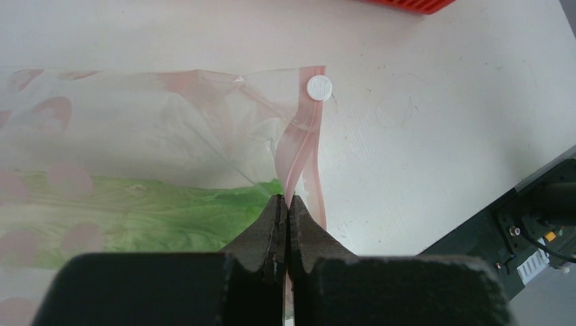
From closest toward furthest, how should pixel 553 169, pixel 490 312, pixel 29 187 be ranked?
pixel 490 312 < pixel 29 187 < pixel 553 169

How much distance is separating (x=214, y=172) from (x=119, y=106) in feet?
0.371

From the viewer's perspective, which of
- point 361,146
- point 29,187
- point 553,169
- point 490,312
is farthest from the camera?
point 553,169

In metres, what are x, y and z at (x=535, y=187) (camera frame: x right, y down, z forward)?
(0.368, 0.031, 0.431)

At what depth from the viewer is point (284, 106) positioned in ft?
1.121

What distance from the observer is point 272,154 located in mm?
324

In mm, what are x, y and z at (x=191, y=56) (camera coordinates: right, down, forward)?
(-107, -122, 328)

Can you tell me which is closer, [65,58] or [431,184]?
[65,58]

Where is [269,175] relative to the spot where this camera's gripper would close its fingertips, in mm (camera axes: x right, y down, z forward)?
(-19, -8, 169)

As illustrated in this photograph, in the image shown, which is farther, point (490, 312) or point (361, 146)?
point (361, 146)

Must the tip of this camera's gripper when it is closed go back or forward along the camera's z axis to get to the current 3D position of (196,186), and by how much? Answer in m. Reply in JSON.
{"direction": "forward", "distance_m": 0.157}

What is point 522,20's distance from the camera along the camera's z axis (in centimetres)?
47.1

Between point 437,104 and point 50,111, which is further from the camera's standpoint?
point 437,104

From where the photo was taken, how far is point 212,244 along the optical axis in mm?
295

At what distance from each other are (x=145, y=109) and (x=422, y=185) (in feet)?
1.125

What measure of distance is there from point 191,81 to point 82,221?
0.573 ft

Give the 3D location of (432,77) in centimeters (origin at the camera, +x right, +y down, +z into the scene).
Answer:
(20.2, -12.5, 41.0)

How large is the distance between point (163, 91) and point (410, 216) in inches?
12.89

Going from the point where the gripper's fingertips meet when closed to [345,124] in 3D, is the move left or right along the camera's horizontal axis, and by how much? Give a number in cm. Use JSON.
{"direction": "right", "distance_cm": 7.3}

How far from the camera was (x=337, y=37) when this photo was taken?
37.8cm

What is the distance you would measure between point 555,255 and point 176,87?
561 millimetres

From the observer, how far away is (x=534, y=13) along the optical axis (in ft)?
1.584

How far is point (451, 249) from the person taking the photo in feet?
1.278

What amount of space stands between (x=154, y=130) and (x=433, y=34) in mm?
394

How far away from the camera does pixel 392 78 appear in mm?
394

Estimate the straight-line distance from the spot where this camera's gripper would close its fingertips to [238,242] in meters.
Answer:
0.064

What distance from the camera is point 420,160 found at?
0.390 metres
